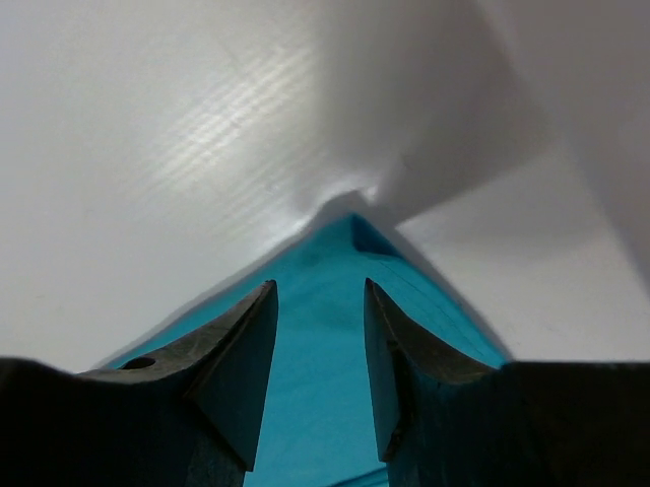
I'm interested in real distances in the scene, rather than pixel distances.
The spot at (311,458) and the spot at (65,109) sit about 260mm from each other.
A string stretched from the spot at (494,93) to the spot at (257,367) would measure 107mm.
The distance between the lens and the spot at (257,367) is 110mm.
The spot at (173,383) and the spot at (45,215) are 167mm apart.
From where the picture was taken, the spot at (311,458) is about 284mm away.
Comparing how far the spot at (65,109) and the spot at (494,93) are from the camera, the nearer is the spot at (494,93).
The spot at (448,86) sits 122mm from the camera.
